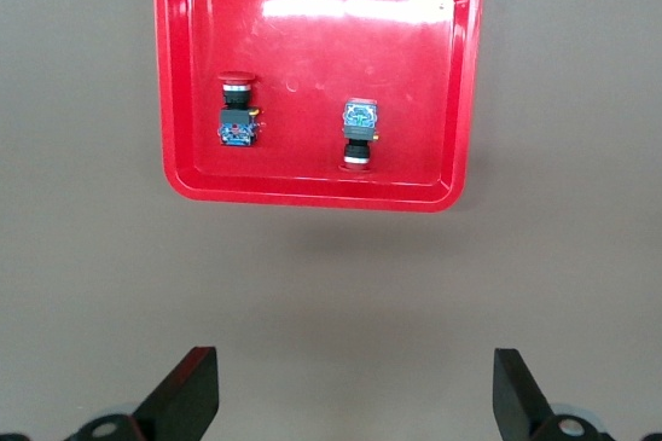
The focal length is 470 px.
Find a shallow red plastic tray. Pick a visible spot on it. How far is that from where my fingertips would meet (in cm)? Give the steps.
Where the fingertips would meet: pixel (357, 358), depth: about 16.4 cm
Shallow red plastic tray: pixel (330, 30), depth: about 50.6 cm
Ahead = object depth - fingertip depth = 50.6 - 16.4 = 34.2 cm
Right of the fingertips: about -5.1 cm
Down from the fingertips: about -22.6 cm
Distance = sqrt(ahead^2 + right^2 + down^2) = sqrt(34.2^2 + (-5.1)^2 + (-22.6)^2) = 41.3 cm
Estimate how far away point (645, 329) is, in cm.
60.2
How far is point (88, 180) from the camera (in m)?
0.539
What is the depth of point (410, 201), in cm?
52.6
